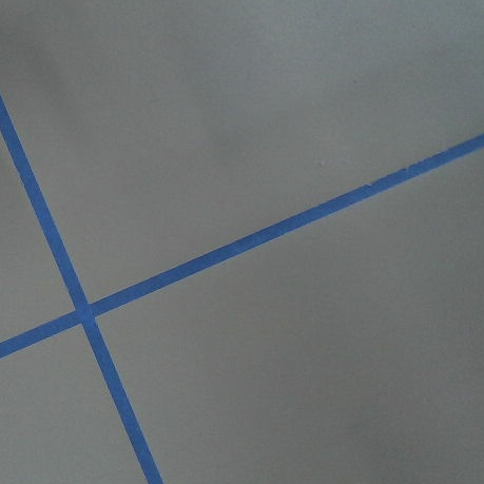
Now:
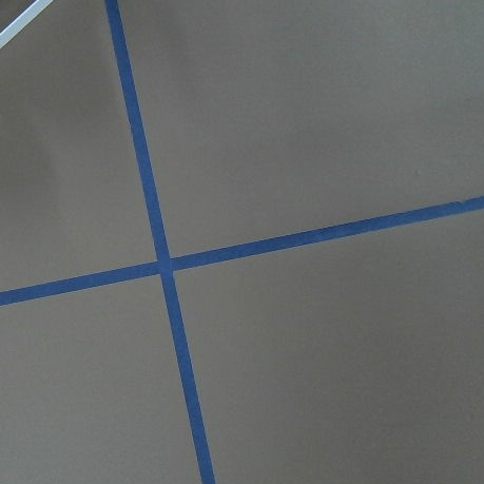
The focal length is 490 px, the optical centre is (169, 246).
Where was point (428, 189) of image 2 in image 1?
[335, 178]
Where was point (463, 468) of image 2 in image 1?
[432, 453]
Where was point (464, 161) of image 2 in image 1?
[364, 144]
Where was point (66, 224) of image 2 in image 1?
out of view
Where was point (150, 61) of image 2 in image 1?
[26, 104]
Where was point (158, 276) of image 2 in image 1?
[80, 326]
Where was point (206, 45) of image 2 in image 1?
[81, 77]
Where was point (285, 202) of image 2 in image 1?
[196, 221]
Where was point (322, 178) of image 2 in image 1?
[228, 189]
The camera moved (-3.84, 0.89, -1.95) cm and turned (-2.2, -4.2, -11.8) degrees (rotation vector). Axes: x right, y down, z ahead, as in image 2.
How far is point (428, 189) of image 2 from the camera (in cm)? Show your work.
Match in image 1: (335, 178)
Lens distortion: small
Corrected for the turn = (335, 178) rotated by (2.2, 4.2, 11.8) degrees = (390, 197)
Parallax in x = 390 - 428 = -38 px
Pixels from centre = 390 - 169 = 221 px
Depth = (focal length * move right - pixels from centre * move ahead) / parallax = (490 * (-3.84) - 221 * (-1.95)) / (-38) = (-1881.6 - (-430.95)) / (-38) = -1450.65 / (-38) = 38.2 cm
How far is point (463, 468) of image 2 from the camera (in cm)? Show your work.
Match in image 1: (432, 453)
Lens distortion: small
Corrected for the turn = (432, 453) rotated by (2.2, 4.2, 11.8) degrees = (427, 493)
Parallax in x = 427 - 463 = -36 px
Pixels from centre = 427 - 169 = 258 px
Depth = (focal length * move right - pixels from centre * move ahead) / parallax = (490 * (-3.84) - 258 * (-1.95)) / (-36) = (-1881.6 - (-503.1)) / (-36) = -1378.5 / (-36) = 38.3 cm
